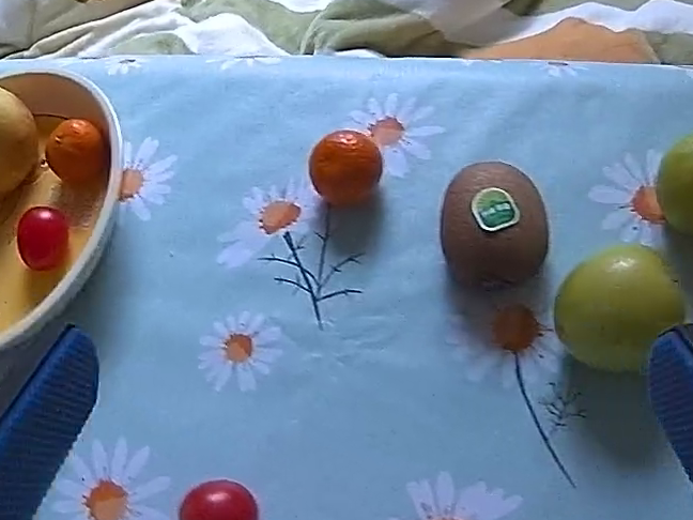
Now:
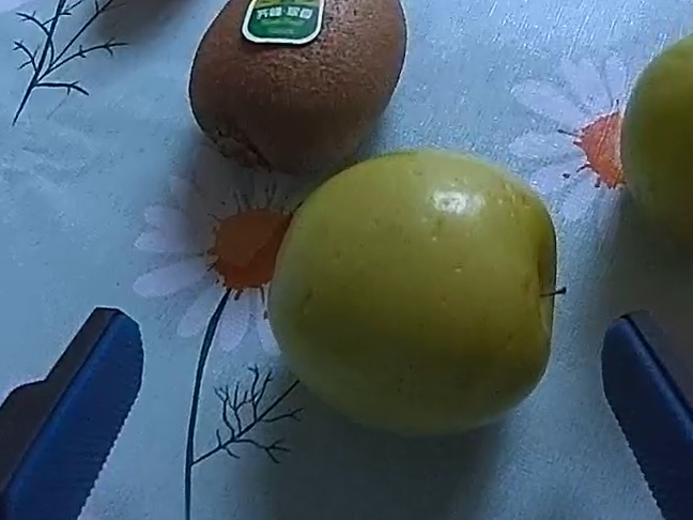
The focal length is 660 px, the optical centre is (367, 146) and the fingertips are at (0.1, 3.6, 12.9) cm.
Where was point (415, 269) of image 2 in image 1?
[636, 298]
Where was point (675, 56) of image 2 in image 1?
[674, 159]
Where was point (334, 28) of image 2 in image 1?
[521, 207]
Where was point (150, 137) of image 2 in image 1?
[422, 300]
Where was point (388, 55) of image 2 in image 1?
[541, 207]
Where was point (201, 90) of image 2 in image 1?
[461, 265]
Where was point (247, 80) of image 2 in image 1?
[498, 252]
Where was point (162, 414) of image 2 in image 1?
[520, 428]
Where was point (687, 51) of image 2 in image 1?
[679, 155]
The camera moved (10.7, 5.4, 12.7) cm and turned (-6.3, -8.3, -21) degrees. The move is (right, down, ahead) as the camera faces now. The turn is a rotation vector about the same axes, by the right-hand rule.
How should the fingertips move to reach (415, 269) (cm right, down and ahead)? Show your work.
In image 1: (636, 298)
Lens distortion: too large to triangulate
Estimated depth: about 10.1 cm
Right of the camera = (x - centre x) * depth / focal length = (415 - 367) * 10.1 / 660 = 0.7 cm
Down from the camera = (y - centre y) * depth / focal length = (269 - 146) * 10.1 / 660 = 1.9 cm
Offset = (right, down, depth) - fingertips = (0.7, 1.9, 10.1) - (0.1, 3.6, 12.9) = (0.6, -1.7, -2.8) cm
Would closing now pinch that exact spot? no
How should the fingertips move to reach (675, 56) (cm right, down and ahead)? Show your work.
In image 1: (674, 159)
Lens distortion: too large to triangulate
Estimated depth: about 13.4 cm
Right of the camera: about 6.8 cm
Down from the camera: about -2.0 cm
Offset = (right, down, depth) - fingertips = (6.8, -2.0, 13.4) - (0.1, 3.6, 12.9) = (6.7, -5.6, 0.5) cm
Would closing now pinch that exact spot? no
